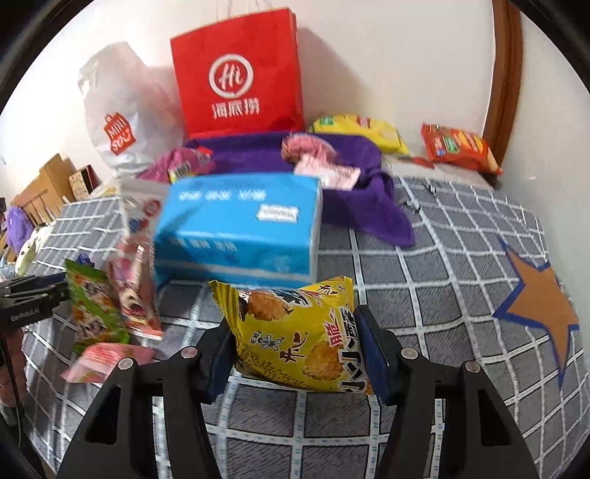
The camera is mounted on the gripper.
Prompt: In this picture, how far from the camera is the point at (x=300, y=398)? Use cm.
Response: 11.5 centimeters.

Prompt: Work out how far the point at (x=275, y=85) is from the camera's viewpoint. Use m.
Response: 0.301 meters.

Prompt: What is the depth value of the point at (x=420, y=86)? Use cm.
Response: 34.0 centimeters.

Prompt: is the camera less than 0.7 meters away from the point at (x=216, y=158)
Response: Yes.

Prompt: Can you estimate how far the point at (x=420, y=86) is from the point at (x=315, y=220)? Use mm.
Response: 459 millimeters.

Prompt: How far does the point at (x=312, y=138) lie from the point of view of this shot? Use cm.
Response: 26.9 centimeters.

